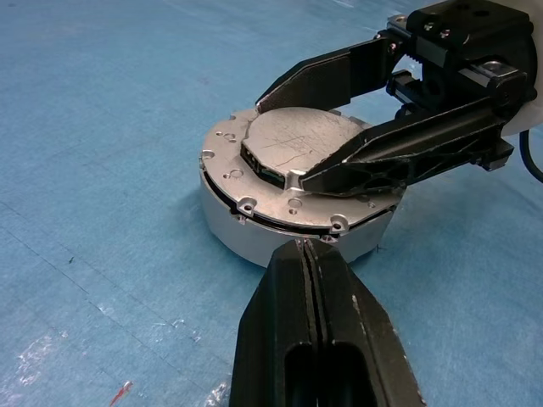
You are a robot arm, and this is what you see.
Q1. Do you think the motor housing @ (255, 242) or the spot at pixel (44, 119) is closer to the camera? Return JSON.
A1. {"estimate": "motor housing @ (255, 242)"}

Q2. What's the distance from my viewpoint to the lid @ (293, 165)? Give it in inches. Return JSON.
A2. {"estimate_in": 5.1}

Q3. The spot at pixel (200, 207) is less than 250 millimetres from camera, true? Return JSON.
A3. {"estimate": true}

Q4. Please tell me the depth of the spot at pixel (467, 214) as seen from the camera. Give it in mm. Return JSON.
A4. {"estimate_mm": 201}

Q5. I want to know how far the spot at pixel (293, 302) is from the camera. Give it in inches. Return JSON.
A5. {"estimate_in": 2.7}

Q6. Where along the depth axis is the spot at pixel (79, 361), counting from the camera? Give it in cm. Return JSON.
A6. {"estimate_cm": 11.2}

